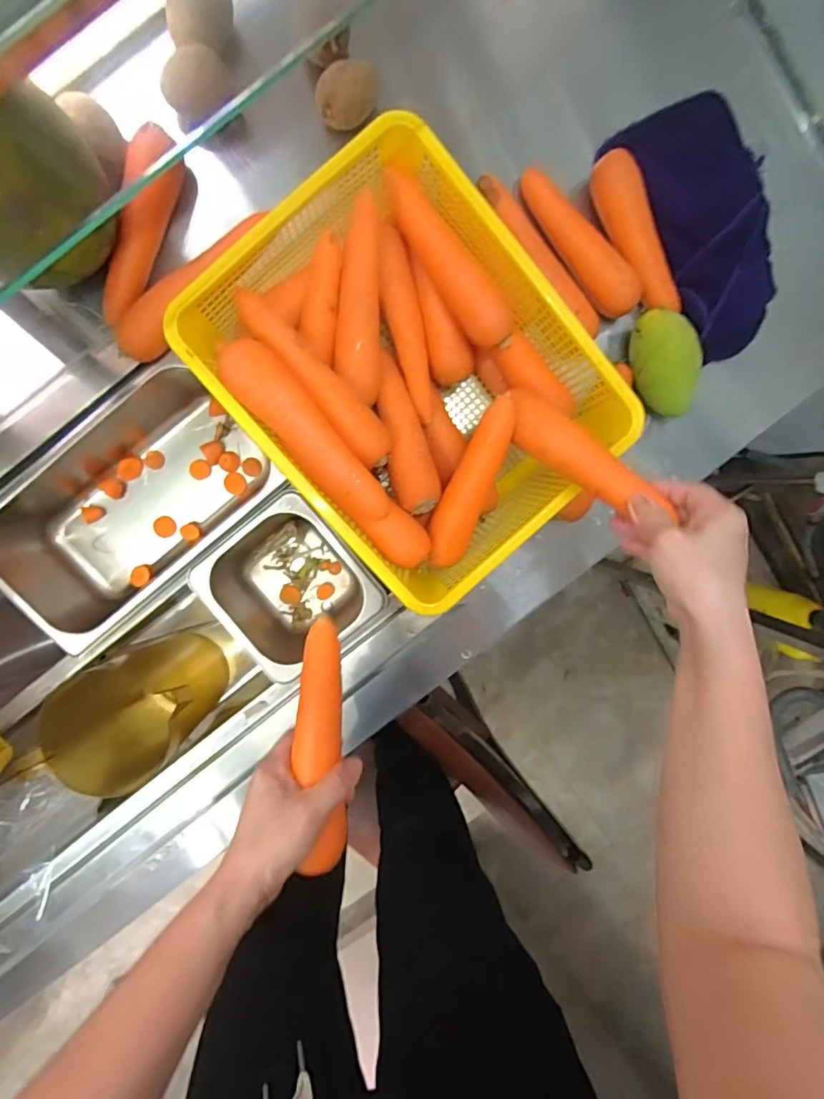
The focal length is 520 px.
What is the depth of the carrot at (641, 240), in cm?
52.9
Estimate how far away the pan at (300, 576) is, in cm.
62.1
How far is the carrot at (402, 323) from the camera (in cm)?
47.7
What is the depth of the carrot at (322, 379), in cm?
44.2
